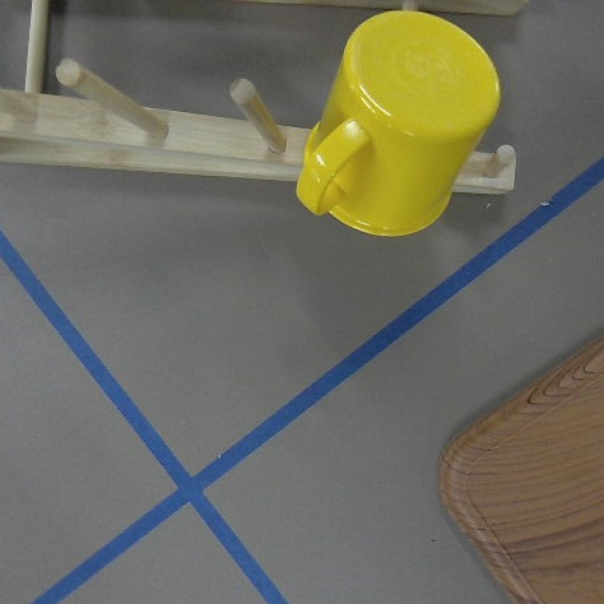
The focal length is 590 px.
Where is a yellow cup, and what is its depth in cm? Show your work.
Pixel: (413, 102)
Endpoints: (329, 96), (469, 153)
Span in the image = √((469 − 329)² + (153 − 96)²) = 151 px
Real span ≈ 6.2 cm
Distance from the camera = focal length × real span ÷ span in the image = 590 × 6.2 ÷ 151 = 24.2 cm
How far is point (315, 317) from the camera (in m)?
0.343
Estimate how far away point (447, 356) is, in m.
0.338
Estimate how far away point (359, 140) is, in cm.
23.3
